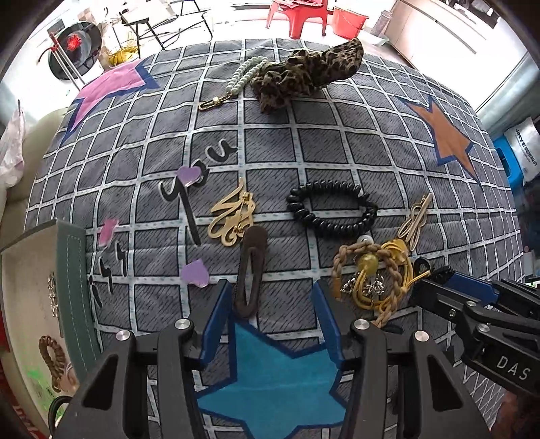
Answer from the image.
What depth would a depth sensor at the camera report for the brown hair clip @ (251, 270)?
Options: 12.9cm | 4.1cm | 2.3cm | 7.3cm
12.9cm
How far off is the leopard scrunchie @ (304, 73) from whoever took this picture?
Options: 8.3cm | 12.4cm
12.4cm
how big is the brown hair clip @ (251, 270) lengthwise
Options: 6.1cm | 1.3cm | 12.9cm | 2.9cm
6.1cm
Width across the brown hair clip @ (251, 270), please.
1.5cm
How far does the gold brooch @ (233, 216) lie from the point of view of this shot?
Options: 8.2cm | 13.7cm
13.7cm
